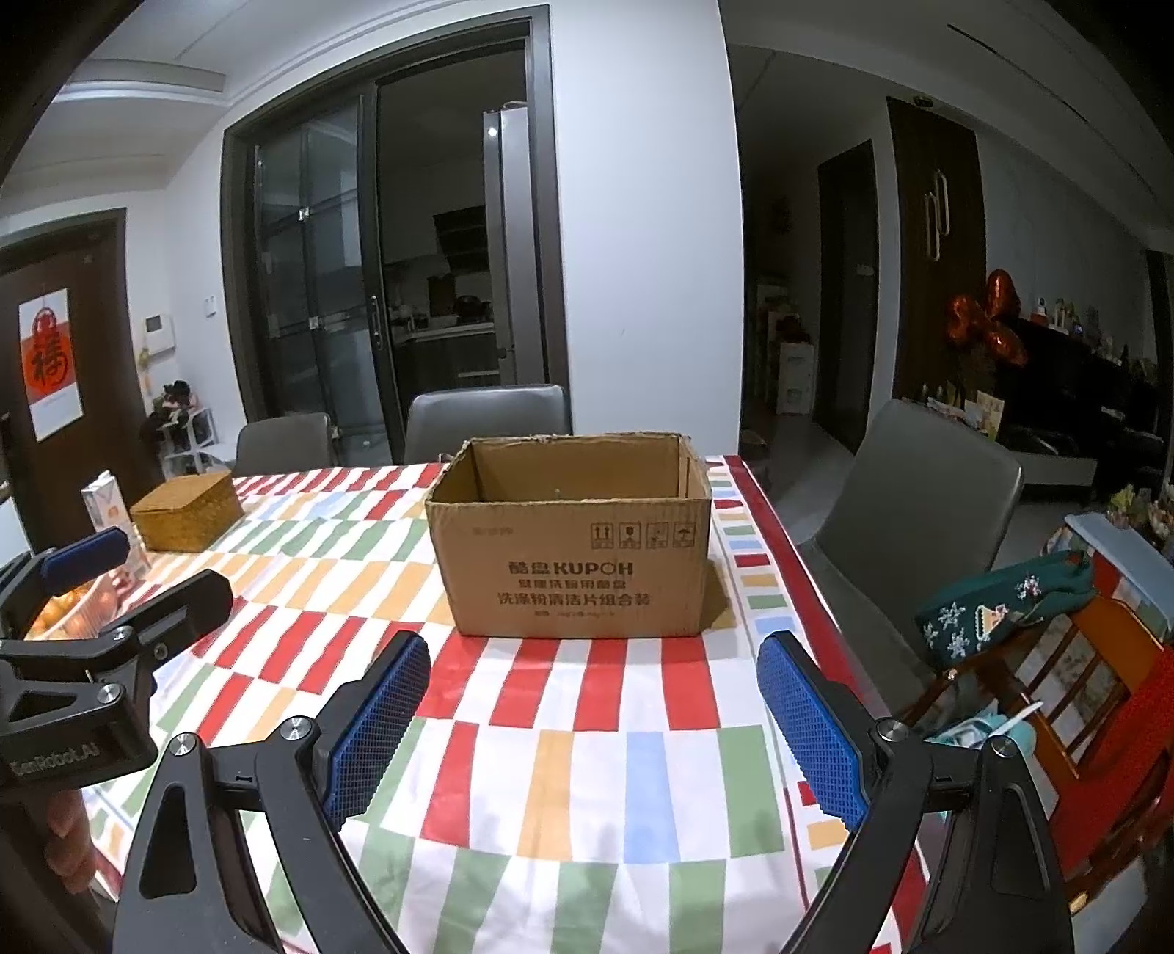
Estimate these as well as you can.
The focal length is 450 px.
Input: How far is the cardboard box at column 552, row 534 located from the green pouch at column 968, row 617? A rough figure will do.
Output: 55 cm.
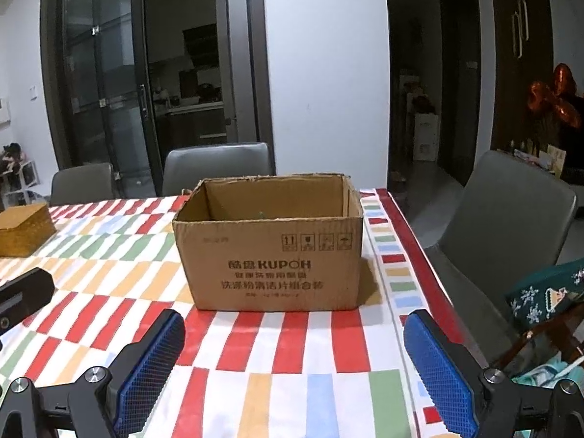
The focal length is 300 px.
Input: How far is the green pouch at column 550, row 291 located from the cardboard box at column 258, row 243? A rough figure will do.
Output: 55 cm.
